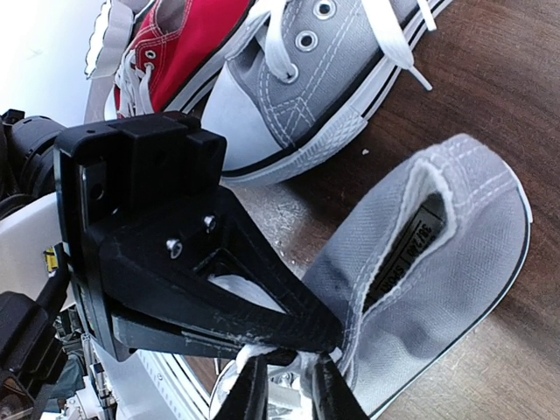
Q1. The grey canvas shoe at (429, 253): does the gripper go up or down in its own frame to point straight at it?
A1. Up

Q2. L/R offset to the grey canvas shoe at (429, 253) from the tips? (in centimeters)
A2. Right 4.5 cm

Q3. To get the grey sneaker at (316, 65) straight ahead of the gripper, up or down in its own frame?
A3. Up

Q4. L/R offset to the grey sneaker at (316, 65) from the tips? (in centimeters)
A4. Right 1.1 cm

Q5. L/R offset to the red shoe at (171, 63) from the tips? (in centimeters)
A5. Left 8.8 cm

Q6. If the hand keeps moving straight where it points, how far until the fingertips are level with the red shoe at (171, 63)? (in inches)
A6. 6.4 in

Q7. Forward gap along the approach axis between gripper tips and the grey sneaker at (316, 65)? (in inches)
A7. 2.4 in

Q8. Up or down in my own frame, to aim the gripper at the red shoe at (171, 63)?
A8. Up

